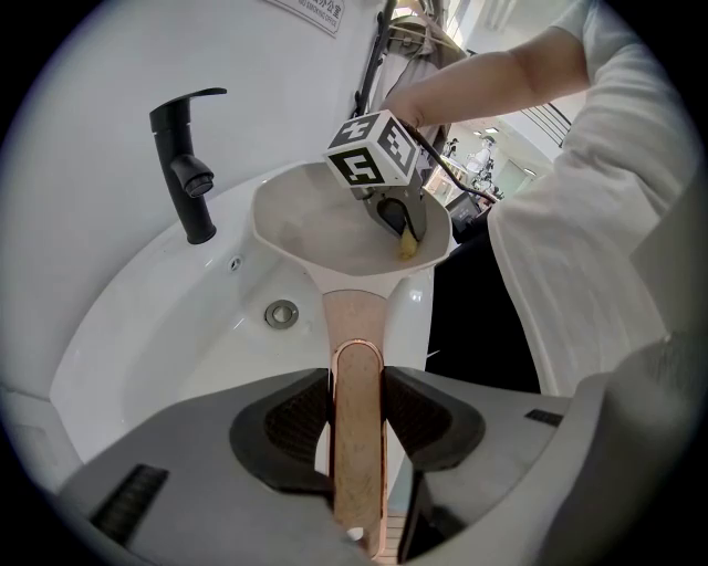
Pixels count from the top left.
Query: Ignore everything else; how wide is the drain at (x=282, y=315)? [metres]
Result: Looks like 0.061 m.
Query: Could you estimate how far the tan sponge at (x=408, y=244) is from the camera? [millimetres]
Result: It's roughly 269 mm from the lens.
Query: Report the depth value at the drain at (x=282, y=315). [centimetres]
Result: 28.3 cm from the camera.
